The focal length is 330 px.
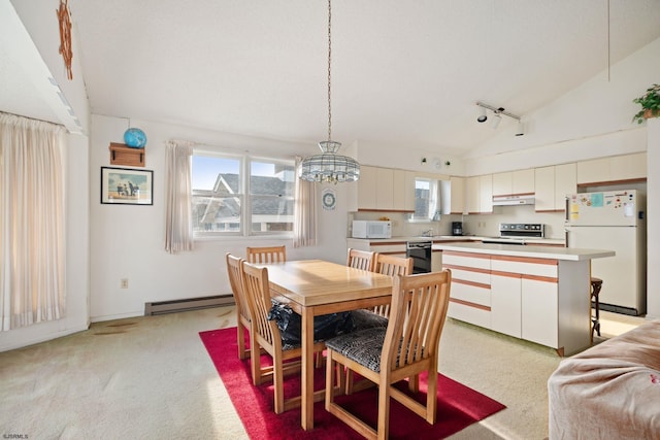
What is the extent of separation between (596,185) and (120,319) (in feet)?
21.6

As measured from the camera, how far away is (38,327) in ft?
10.3

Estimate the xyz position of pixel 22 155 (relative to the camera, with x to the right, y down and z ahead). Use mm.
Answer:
(-2849, -601, 3037)

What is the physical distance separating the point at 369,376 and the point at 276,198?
358 cm

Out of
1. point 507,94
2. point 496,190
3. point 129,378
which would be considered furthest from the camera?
point 496,190

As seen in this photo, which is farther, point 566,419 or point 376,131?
point 376,131

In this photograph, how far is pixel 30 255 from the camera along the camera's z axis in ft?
10.1

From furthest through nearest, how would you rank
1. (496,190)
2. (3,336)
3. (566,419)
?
1. (496,190)
2. (3,336)
3. (566,419)

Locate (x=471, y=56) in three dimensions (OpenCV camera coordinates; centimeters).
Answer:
(164, -190, 381)

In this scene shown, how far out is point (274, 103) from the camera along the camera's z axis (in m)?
4.09

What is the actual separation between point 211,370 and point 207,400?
0.45m

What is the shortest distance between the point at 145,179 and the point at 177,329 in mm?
1831

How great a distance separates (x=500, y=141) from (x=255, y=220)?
14.6 feet

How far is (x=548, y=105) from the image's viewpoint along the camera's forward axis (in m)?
5.13

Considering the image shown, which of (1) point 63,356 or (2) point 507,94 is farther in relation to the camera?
(2) point 507,94

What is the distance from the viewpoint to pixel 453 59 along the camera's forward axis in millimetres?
3824

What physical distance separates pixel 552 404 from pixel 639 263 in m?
4.26

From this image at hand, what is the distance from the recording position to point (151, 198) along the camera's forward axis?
4.02m

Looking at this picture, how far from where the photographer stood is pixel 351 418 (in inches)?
72.4

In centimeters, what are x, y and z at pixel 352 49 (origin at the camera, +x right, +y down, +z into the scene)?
(23, -178, 342)

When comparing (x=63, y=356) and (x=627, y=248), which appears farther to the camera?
(x=627, y=248)

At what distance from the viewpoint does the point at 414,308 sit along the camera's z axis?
1.67 meters

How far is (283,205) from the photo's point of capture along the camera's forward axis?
503 centimetres
